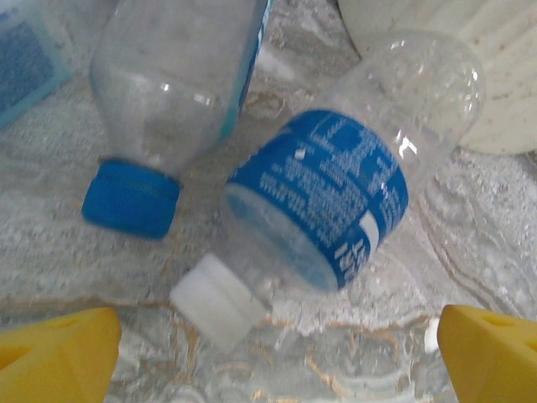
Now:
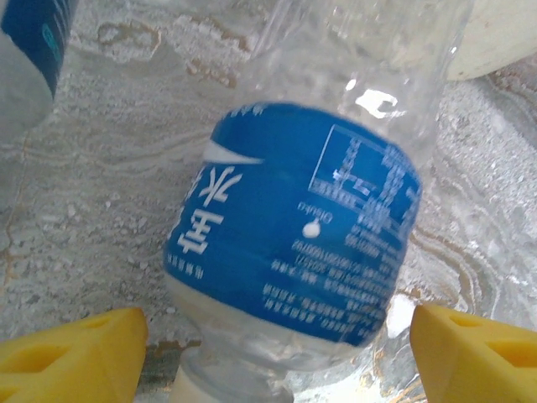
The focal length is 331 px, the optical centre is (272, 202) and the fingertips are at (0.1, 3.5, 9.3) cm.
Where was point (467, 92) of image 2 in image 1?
[508, 165]
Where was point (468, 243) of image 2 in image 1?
[499, 288]
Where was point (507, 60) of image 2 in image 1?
out of view
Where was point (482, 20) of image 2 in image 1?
[521, 118]
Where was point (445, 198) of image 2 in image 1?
[482, 248]
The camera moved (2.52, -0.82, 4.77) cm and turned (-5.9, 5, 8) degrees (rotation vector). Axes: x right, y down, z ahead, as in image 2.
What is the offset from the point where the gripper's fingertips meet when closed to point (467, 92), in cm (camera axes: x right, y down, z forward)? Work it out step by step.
Match in image 1: (508, 165)
Lens distortion: small
With the camera's turn undone = (508, 165) rotated by (5.9, -5, -8) degrees = (462, 103)
Shift in y = 103 - 92 = 11 px
Pixels from centre = 103 - 202 = -99 px
Depth = (focal length * move down - pixels from centre * move ahead) / shift = (331 * (-0.82) - (-99) * 4.77) / 11 = (-271.42 - (-472.23)) / 11 = 200.81 / 11 = 18.3 cm
Right of the camera: about 11.0 cm
Down from the camera: about -6.1 cm
Offset = (right, down, depth) - fingertips = (11.0, -6.1, 18.3) - (0.1, 3.5, 9.3) = (10.9, -9.6, 9.0) cm
Is that point where the fingertips would close? no
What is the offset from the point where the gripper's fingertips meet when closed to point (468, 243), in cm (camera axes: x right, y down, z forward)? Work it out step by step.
Match in image 1: (499, 288)
Lens distortion: small
With the camera's turn undone = (499, 288) rotated by (5.9, -5, -8) degrees = (462, 221)
Shift in y = 221 - 243 = -22 px
Pixels from centre = 221 - 202 = 19 px
Depth = (focal length * move down - pixels from centre * move ahead) / shift = (331 * (-0.82) - 19 * 4.77) / (-22) = (-271.42 - 90.63) / (-22) = -362.05 / (-22) = 16.5 cm
Right of the camera = (x - centre x) * depth / focal length = (468 - 272) * 16.5 / 331 = 9.8 cm
Down from the camera = (y - centre y) * depth / focal length = (243 - 202) * 16.5 / 331 = 2.0 cm
Offset = (right, down, depth) - fingertips = (9.8, 2.0, 16.5) - (0.1, 3.5, 9.3) = (9.7, -1.5, 7.2) cm
Is that point where the fingertips would close? no
